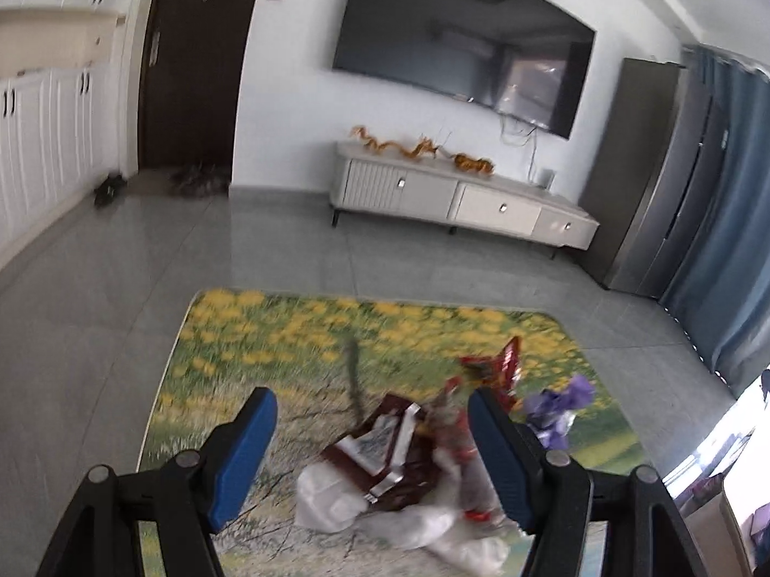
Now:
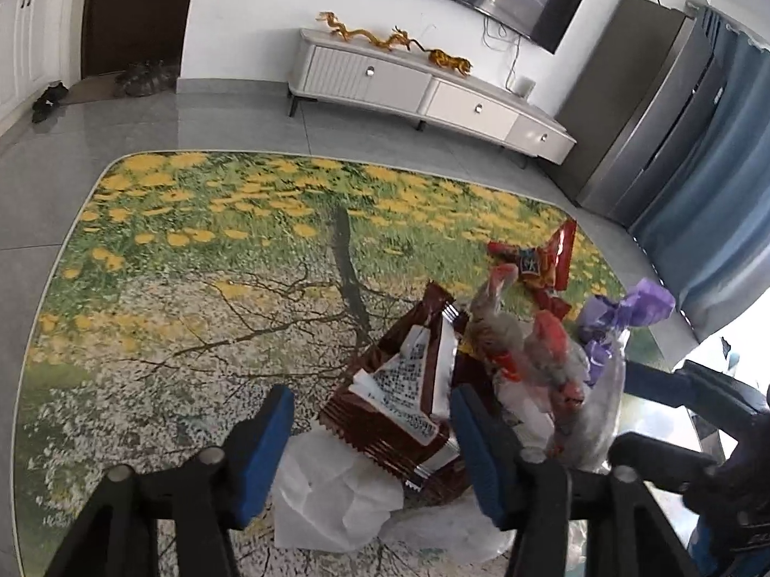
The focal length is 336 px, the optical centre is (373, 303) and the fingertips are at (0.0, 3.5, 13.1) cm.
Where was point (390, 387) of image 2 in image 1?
[368, 448]
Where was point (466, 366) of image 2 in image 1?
[420, 439]
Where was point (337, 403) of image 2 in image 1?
[330, 448]
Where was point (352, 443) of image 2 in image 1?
[340, 469]
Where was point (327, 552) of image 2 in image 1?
[322, 532]
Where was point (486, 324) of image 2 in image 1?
[434, 415]
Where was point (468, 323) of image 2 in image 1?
[427, 415]
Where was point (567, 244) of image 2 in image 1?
[514, 354]
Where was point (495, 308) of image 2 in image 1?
[446, 405]
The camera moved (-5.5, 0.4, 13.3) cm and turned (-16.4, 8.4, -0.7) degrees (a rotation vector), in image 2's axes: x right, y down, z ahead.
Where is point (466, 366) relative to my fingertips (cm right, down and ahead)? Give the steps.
Same point in image 1: (420, 439)
Lens distortion: small
Corrected for the turn = (420, 439) rotated by (16.4, -8.4, 0.7) degrees = (368, 336)
Disparity in x = 368 − 466 = -98 px
Pixels from centre = 368 − 373 = -5 px
Depth = (focal length × move right − pixels from centre × move ahead) ÷ disparity = (336 × (-5.5) − (-5) × 13.3) ÷ (-98) = (-1848 − (-66.5)) ÷ (-98) = -1781.5 ÷ (-98) = 18.2 cm
Right of the camera ≈ 5.3 cm
Down from the camera ≈ 3.6 cm
Offset = (right, down, depth) − fingertips = (5.3, 3.6, 18.2) − (0.0, 3.5, 13.1) = (5.3, 0.1, 5.1) cm
Is that point where the fingertips would close? no
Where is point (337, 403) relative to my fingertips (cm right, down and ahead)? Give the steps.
Same point in image 1: (330, 448)
Lens distortion: too large to triangulate
Depth by eye ≈ 11.2 cm
Right of the camera ≈ -1.2 cm
Down from the camera ≈ 3.5 cm
Offset = (right, down, depth) − fingertips = (-1.2, 3.5, 11.2) − (0.0, 3.5, 13.1) = (-1.2, 0.0, -1.9) cm
Is that point where the fingertips would close? yes
